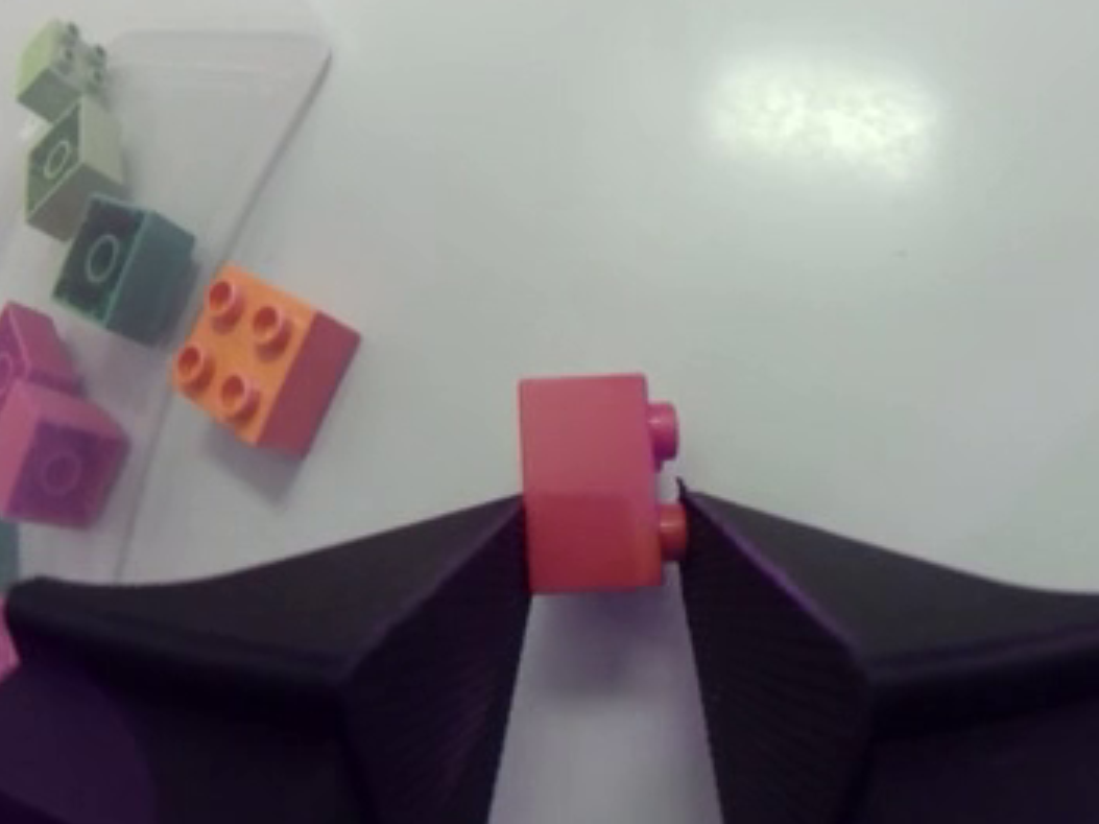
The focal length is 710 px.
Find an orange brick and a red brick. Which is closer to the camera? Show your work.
Orange brick: pixel (264, 355), depth ≈ 13.6 cm
Red brick: pixel (587, 474), depth ≈ 9.7 cm
Compare the depths: 9.7 < 13.6
Closer to the camera: red brick
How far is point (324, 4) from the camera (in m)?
0.193
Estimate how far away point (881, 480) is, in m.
0.123
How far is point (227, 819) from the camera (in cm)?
3.8
